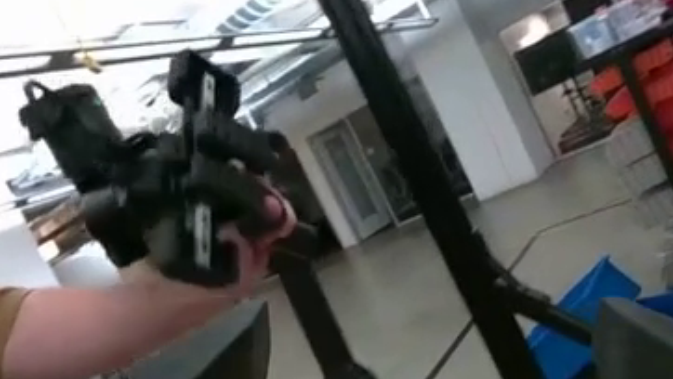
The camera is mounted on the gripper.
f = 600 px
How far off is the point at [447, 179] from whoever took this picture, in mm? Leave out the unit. 629
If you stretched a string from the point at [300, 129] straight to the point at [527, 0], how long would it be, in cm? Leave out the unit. 236.2
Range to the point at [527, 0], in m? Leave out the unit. 5.376
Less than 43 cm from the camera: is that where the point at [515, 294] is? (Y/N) N
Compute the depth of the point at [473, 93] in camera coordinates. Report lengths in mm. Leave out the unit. 5784
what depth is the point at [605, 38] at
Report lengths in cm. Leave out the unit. 248.1
